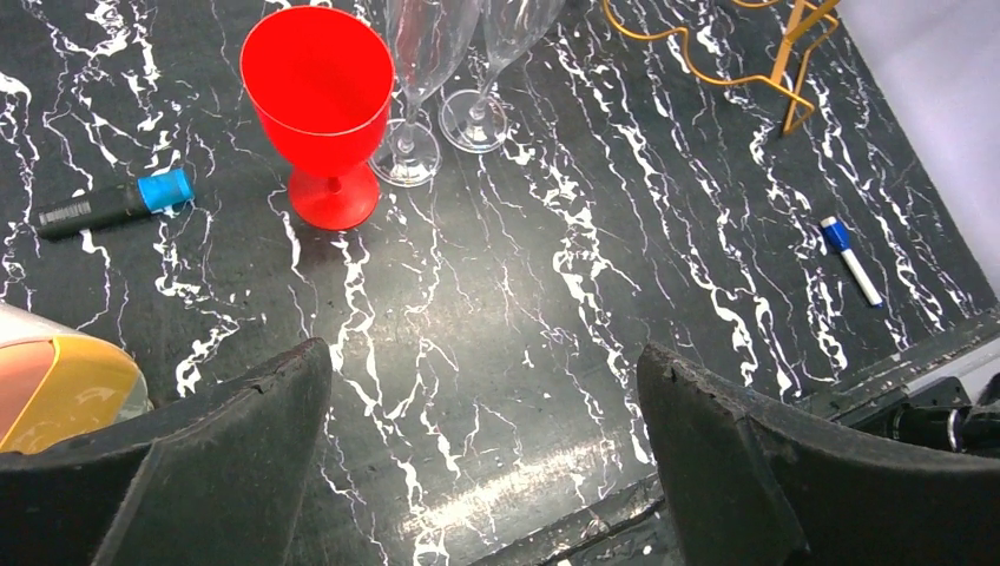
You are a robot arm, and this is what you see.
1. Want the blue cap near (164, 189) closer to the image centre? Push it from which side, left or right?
left
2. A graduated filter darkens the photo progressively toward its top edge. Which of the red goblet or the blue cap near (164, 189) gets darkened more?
the red goblet
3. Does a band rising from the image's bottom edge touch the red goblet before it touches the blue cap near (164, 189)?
no
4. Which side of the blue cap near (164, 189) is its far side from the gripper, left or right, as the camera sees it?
left
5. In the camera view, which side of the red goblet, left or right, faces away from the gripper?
left
